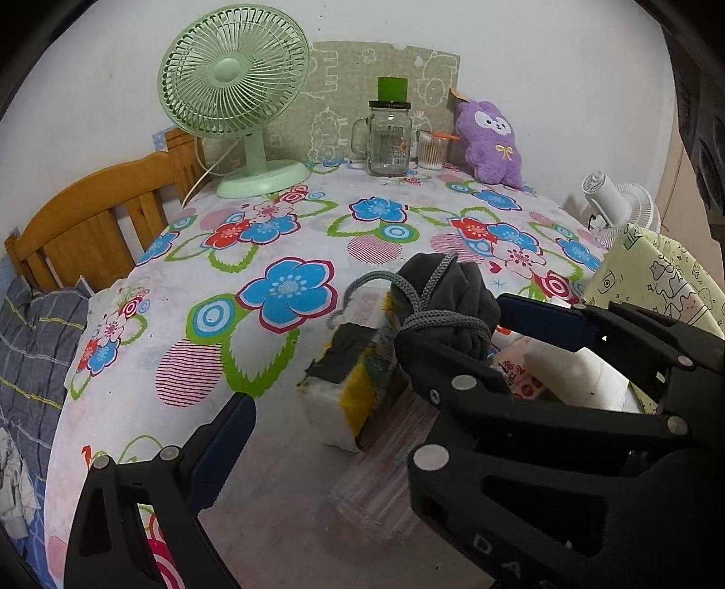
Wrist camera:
Comparing the floral tablecloth @ column 295, row 236 and the spot at column 239, row 531, the smaller distance from the camera belongs to the spot at column 239, row 531.
Comparing the spot at column 221, row 329 and the spot at column 359, row 295, the smaller distance from the camera belongs to the spot at column 359, row 295.
Comparing the spot at column 488, row 196 and the spot at column 281, row 532, the smaller distance from the camera belongs to the spot at column 281, row 532.
